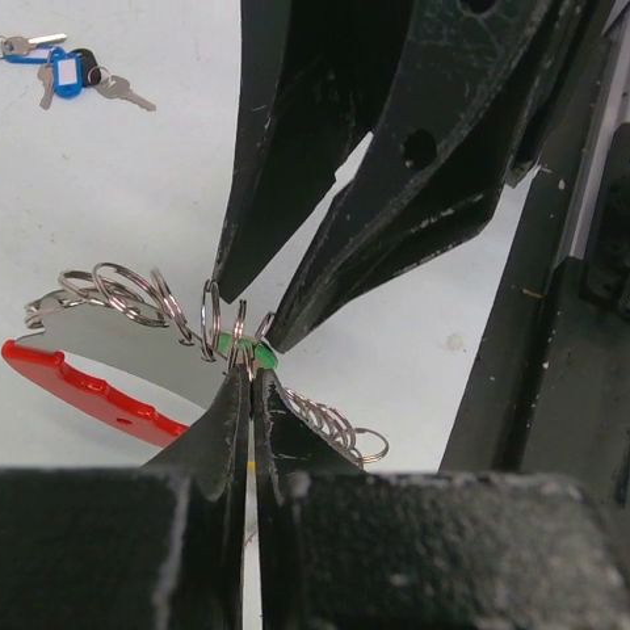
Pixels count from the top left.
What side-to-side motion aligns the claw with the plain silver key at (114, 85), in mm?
Close to 114 millimeters left.
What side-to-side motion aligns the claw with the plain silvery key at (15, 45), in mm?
Close to 200 millimeters left.
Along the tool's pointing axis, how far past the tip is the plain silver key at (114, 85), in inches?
Roughly 13.1 inches ahead of the tips.
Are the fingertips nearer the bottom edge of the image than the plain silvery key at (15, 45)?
Yes.
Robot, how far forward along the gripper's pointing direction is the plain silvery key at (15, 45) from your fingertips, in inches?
Roughly 14.4 inches.
